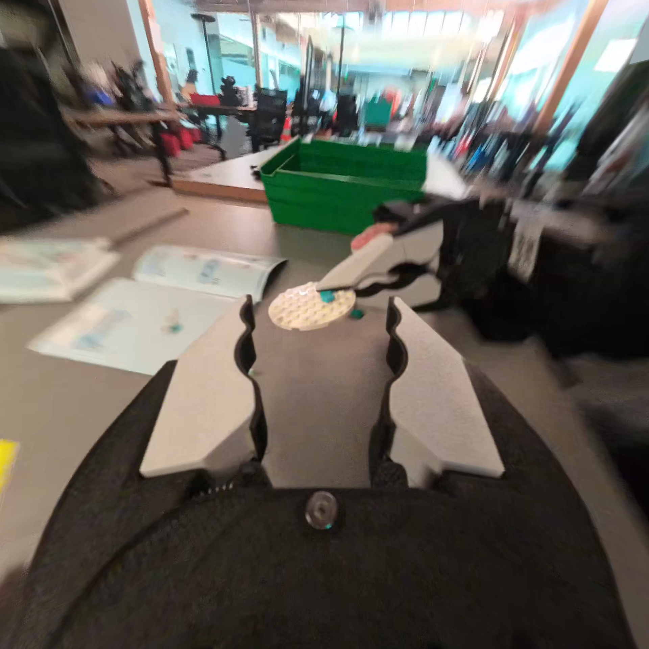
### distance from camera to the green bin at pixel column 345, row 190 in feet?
1.5

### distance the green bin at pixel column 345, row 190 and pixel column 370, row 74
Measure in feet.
19.3

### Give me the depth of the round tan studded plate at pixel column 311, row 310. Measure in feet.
0.6

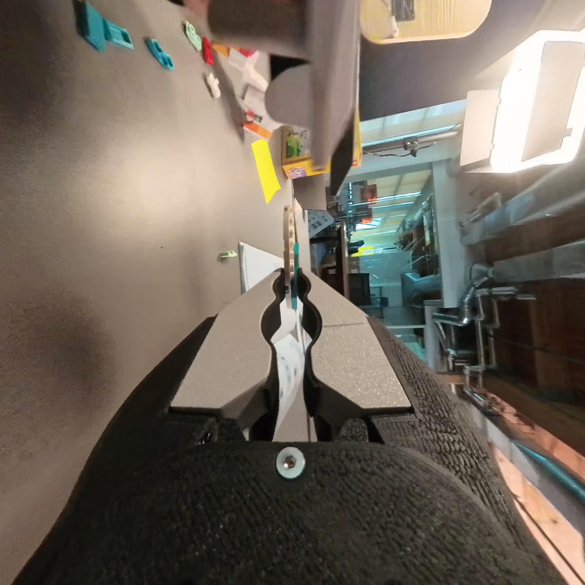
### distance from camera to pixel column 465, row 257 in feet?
15.1

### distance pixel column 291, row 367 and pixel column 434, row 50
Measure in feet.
7.2

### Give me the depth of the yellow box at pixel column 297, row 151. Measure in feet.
1.5

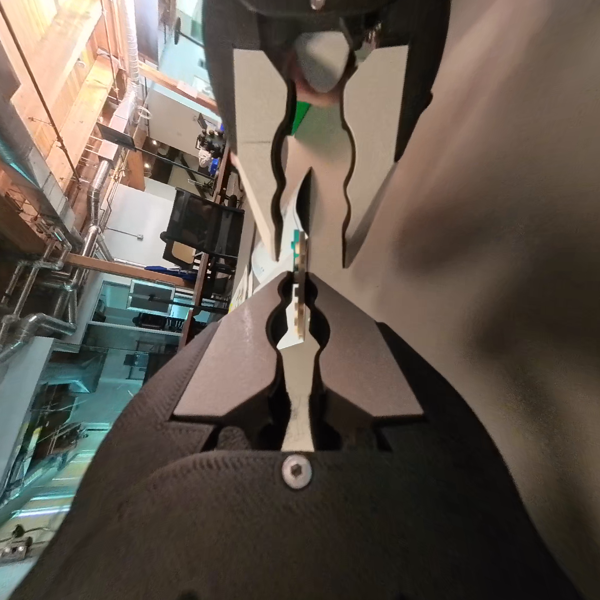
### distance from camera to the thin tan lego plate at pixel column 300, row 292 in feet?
0.4

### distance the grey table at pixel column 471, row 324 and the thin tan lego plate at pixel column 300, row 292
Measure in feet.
0.3

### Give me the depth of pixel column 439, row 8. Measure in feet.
0.3

